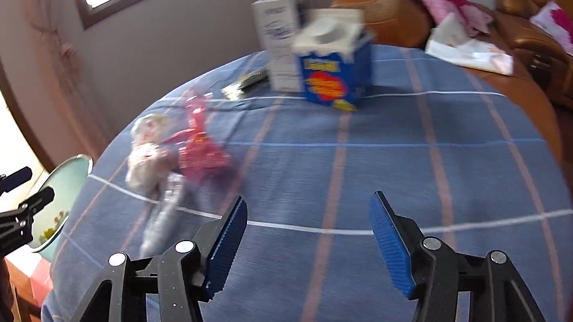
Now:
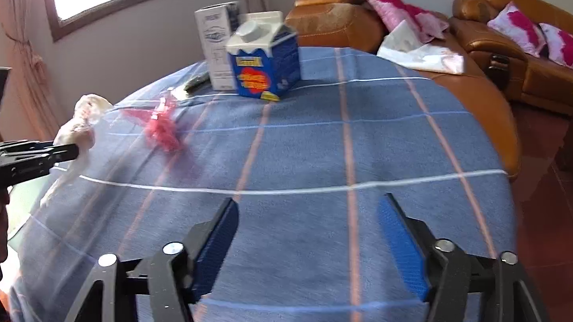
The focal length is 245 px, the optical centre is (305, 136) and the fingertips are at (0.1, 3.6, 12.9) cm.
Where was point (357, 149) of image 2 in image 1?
[451, 182]
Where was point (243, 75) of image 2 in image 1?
[313, 79]
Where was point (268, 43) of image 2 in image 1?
[347, 47]
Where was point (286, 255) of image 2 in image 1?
[386, 306]
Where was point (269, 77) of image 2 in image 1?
[346, 84]
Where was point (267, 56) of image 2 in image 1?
[346, 62]
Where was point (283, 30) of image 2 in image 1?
[361, 32]
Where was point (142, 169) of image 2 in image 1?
[200, 191]
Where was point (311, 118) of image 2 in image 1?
[395, 138]
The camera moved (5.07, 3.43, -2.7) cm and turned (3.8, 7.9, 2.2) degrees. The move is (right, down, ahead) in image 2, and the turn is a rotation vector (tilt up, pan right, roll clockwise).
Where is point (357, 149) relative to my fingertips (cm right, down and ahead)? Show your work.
In image 1: (451, 182)
Lens distortion: too large to triangulate
Estimated depth ≈ 21.4 cm
Right of the camera ≈ 4.7 cm
Down from the camera ≈ 1.2 cm
From the fingertips = (right, down, depth) - fingertips = (4.7, 1.2, 21.4) - (0.1, 3.6, 12.9) = (4.6, -2.4, 8.5) cm
Is that point where the fingertips would close? no
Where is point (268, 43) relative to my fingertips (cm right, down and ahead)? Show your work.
In image 1: (347, 47)
Lens distortion: too large to triangulate
Estimated depth ≈ 27.3 cm
Right of the camera ≈ -4.3 cm
Down from the camera ≈ -11.0 cm
From the fingertips = (right, down, depth) - fingertips = (-4.3, -11.0, 27.3) - (0.1, 3.6, 12.9) = (-4.4, -14.6, 14.4) cm
Is that point where the fingertips would close? no
